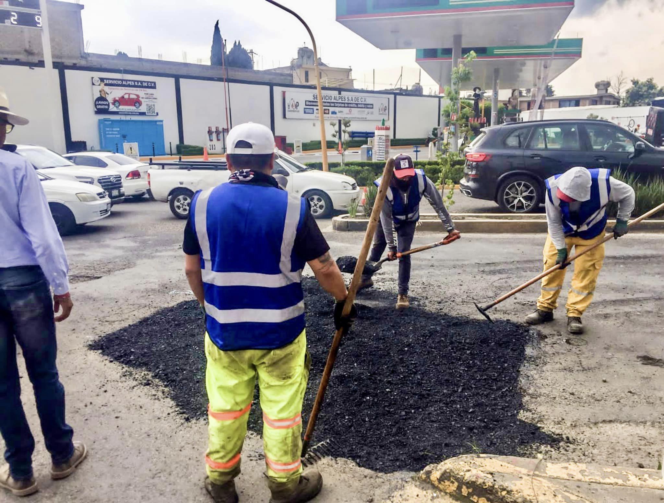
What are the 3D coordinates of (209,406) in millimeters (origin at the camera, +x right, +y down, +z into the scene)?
(-581, 736, 2592)

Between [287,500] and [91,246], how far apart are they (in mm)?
7943

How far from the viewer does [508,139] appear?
428 inches

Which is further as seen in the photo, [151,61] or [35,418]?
[151,61]

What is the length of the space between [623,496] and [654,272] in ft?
18.4

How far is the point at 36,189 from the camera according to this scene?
2.74 metres

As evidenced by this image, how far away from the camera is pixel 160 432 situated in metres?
3.44

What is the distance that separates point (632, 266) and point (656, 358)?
10.8ft

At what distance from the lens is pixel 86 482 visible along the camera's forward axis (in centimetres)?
293

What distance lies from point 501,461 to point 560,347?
2449 millimetres

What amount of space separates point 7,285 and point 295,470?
166 cm

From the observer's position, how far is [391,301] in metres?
6.07

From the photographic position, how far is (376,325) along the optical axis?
17.1 feet

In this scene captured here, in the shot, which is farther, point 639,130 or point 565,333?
point 639,130

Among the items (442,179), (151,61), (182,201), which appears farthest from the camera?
(151,61)

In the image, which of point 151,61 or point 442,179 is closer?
point 442,179

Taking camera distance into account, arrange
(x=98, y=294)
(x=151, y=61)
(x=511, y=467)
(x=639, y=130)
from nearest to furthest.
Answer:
(x=511, y=467)
(x=98, y=294)
(x=639, y=130)
(x=151, y=61)

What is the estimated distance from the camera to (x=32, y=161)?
40.7ft

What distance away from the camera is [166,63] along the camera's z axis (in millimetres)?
43281

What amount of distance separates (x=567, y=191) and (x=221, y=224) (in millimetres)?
3458

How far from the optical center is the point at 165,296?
6430 millimetres

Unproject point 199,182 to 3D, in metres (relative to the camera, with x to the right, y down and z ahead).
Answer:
(-3.02, -1.57, 12.41)

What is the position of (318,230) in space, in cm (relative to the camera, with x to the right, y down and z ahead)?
(-6, -10, 259)
